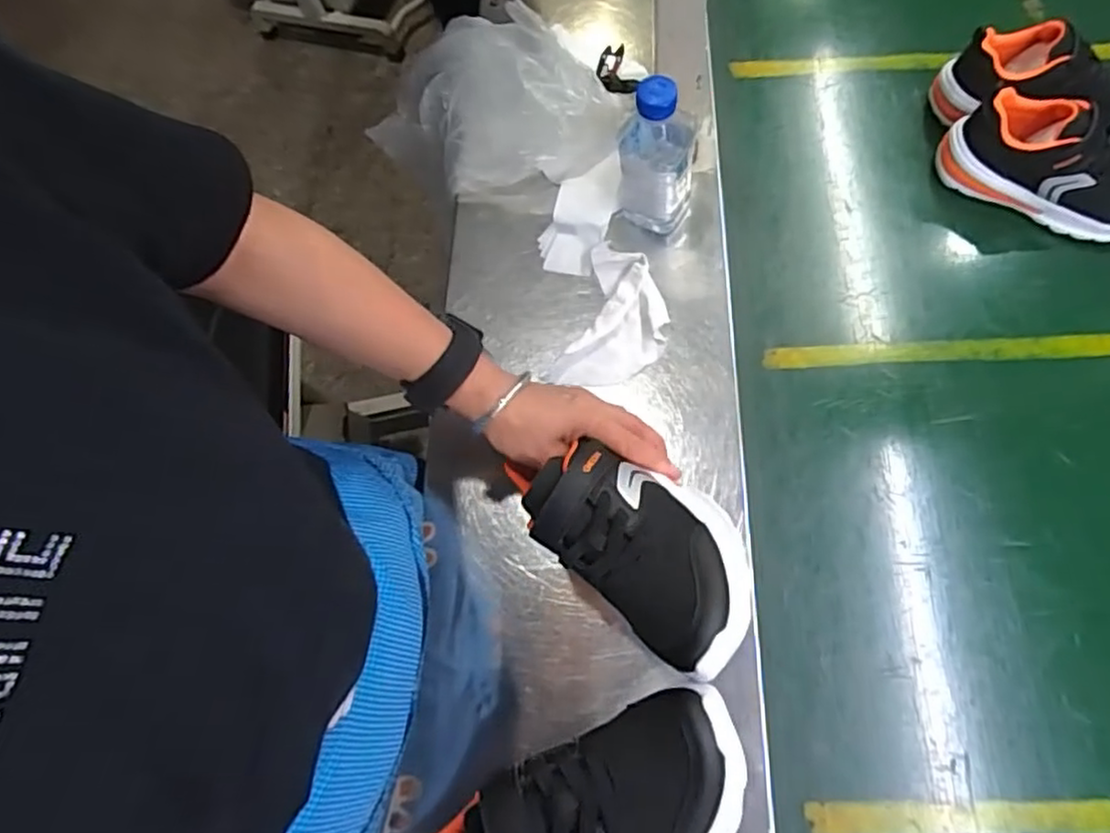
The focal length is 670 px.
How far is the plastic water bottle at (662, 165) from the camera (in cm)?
58.7
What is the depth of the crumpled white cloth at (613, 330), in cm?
60.0
